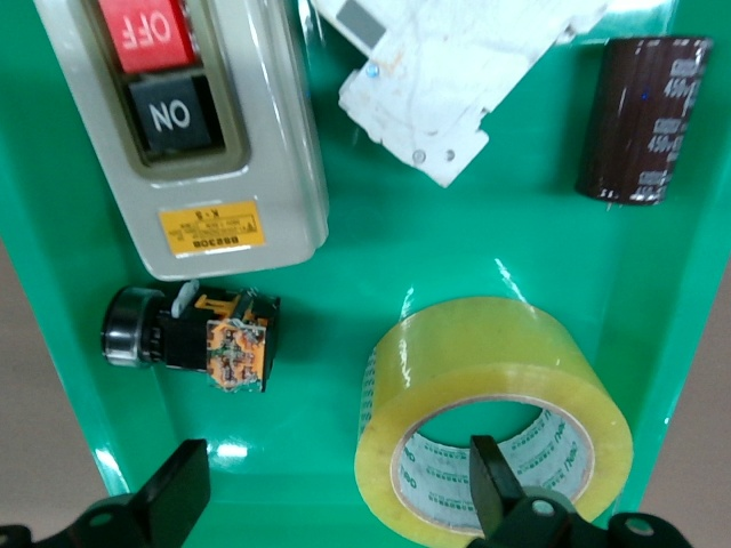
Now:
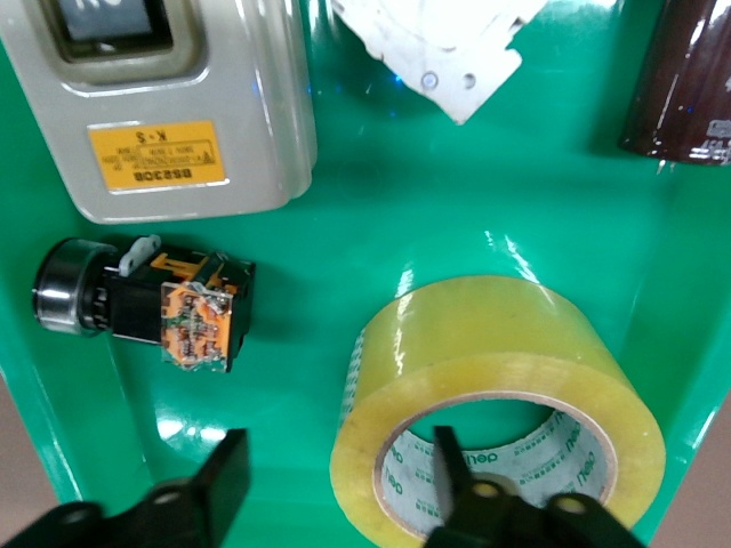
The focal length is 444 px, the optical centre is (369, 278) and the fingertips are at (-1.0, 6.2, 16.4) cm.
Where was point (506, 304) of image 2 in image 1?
[494, 321]
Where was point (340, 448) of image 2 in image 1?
[362, 450]
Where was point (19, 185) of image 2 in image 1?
[86, 246]
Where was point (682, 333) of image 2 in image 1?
[642, 337]
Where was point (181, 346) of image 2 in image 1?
[223, 372]
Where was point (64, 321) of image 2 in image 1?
[126, 357]
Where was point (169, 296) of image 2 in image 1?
[213, 331]
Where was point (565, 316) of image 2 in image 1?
[545, 328]
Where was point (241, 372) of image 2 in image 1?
[271, 391]
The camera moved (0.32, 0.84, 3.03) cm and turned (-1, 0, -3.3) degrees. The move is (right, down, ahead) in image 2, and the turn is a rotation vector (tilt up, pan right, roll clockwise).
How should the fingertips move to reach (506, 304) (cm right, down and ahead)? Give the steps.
In image 1: (494, 321)
Lens distortion: small
With the camera's turn undone = (494, 321) rotated by (1, 0, 3.3) degrees = (491, 320)
Shift in y = 320 − 304 = 16 px
Pixels from centre = 320 − 278 = 42 px
Depth = (focal length × move down − pixels from centre × move ahead) / shift = (444 × 0.84 − 42 × 3.03) / 16 = (372.96 − 127.26) / 16 = 245.7 / 16 = 15.4 cm
Right of the camera = (x − centre x) × depth / focal length = (506 − 369) × 15.4 / 444 = 4.8 cm
Down from the camera = (y − centre y) × depth / focal length = (304 − 278) × 15.4 / 444 = 0.9 cm
Offset = (right, down, depth) − fingertips = (4.8, 0.9, 15.4) − (-1.0, 6.2, 16.4) = (5.8, -5.3, -1.0) cm
Between the fingers? no
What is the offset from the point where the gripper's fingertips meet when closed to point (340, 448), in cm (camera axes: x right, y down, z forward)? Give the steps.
In image 1: (362, 450)
Lens distortion: small, but the point shifts too little to triangulate reliably
Depth by eye ≈ 14.6 cm
Right of the camera = (x − centre x) × depth / focal length = (340 − 369) × 14.6 / 444 = -1.0 cm
Down from the camera = (y − centre y) × depth / focal length = (448 − 278) × 14.6 / 444 = 5.6 cm
Offset = (right, down, depth) − fingertips = (-1.0, 5.6, 14.6) − (-1.0, 6.2, 16.4) = (0.0, -0.6, -1.8) cm
Between the fingers? yes
